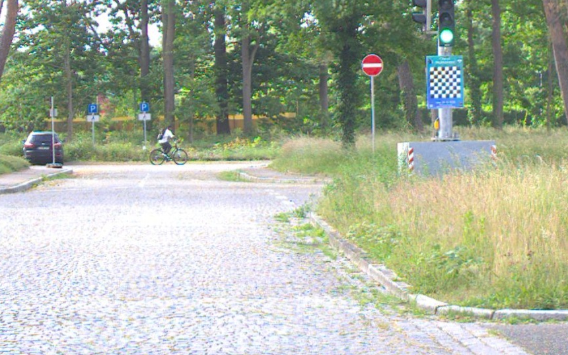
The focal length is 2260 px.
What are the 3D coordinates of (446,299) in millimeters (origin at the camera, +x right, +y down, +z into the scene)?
(1392, 1037, 19450)

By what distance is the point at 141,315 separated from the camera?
17408 mm

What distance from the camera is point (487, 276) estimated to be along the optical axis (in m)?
19.9

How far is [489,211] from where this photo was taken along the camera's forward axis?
20.9 m

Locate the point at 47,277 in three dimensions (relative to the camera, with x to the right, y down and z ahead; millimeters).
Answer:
(-2284, 965, 21822)

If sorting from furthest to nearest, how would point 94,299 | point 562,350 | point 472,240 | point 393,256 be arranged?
1. point 393,256
2. point 472,240
3. point 94,299
4. point 562,350

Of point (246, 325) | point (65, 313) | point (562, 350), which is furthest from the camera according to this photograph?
point (65, 313)

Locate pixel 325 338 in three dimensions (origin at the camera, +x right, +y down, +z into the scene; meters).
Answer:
(0.29, 1.11, 15.70)

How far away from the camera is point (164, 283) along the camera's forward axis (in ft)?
68.9

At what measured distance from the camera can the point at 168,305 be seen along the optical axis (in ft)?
60.4

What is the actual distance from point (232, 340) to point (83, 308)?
9.47 ft

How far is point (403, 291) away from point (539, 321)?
393 cm

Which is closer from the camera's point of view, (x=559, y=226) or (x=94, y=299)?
(x=94, y=299)

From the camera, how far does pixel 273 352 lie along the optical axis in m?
14.6

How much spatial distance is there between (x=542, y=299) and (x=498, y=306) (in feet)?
1.30

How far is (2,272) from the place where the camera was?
23065mm

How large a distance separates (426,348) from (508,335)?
1.46 meters

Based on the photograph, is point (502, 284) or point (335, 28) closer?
point (502, 284)

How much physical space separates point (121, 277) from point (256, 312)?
13.8 feet

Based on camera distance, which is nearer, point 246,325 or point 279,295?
point 246,325

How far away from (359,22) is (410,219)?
1620 inches

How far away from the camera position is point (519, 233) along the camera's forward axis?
20.2 m

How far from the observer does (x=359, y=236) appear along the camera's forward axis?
96.0 feet
